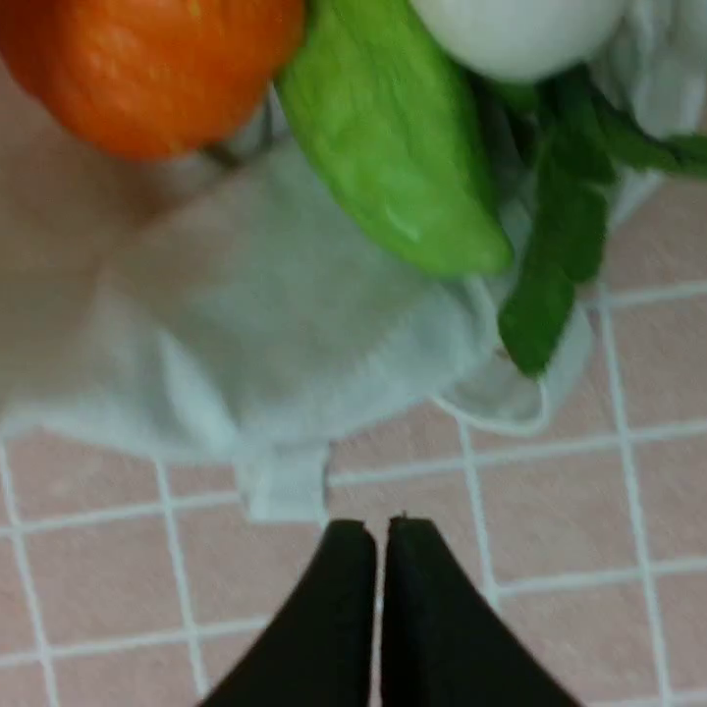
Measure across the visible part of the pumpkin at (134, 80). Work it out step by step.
True span ≈ 5.7 cm
Opposite edges: (16, 80), (270, 80)
Span in the image = 270 - 16 = 254 px
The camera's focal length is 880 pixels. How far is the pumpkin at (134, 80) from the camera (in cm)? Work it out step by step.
Depth = focal length * true span / span in the image = 880 * 5.7 / 254 = 19.7 cm
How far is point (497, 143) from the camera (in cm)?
22.2
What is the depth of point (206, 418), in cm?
19.3
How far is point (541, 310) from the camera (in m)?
0.220
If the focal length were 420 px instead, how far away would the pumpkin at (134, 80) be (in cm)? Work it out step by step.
Depth = focal length * true span / span in the image = 420 * 5.7 / 254 = 9.4 cm
